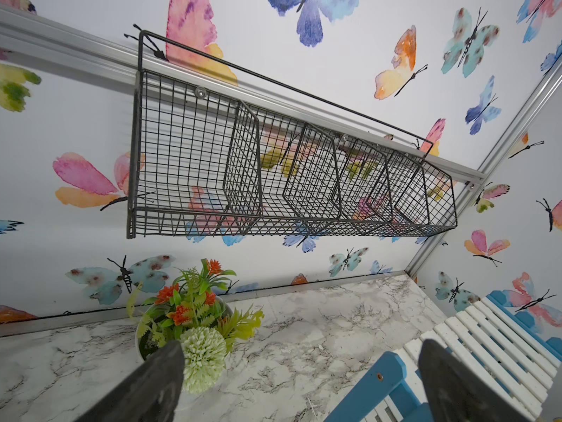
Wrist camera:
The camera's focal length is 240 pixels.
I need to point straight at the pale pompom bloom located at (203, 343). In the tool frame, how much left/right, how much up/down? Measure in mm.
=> Left: 107 mm; down: 158 mm
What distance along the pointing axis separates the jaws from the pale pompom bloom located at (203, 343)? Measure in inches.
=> Around 4.6 in
